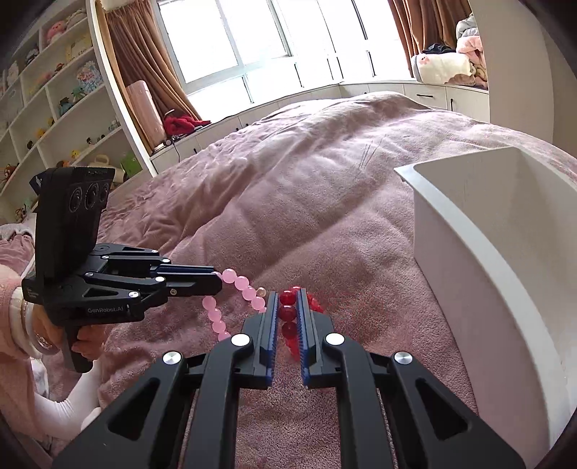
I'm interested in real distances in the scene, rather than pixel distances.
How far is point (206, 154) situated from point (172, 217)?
22.87 inches

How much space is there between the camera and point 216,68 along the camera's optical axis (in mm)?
1615

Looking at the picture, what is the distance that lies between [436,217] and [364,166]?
0.223 meters

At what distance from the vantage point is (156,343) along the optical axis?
20.4 centimetres

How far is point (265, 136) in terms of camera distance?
72.6 centimetres

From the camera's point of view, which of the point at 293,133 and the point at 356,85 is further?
the point at 356,85

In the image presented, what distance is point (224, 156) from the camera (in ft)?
2.289

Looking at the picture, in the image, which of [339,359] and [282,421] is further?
[282,421]

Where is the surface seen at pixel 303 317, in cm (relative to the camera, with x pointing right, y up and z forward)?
(0.7, -3.5, 9.6)

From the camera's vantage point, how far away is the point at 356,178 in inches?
11.98

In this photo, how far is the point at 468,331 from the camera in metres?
0.101

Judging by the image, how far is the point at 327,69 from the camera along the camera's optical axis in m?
2.210

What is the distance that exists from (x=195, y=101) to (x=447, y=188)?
227.6cm

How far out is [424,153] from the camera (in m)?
0.323

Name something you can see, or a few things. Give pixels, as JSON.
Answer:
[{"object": "red bead bracelet", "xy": [287, 313]}]

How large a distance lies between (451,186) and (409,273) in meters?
0.091

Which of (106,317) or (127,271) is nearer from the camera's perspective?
(106,317)

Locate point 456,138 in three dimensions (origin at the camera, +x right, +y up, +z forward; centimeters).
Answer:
(36.4, 22.0, 34.1)
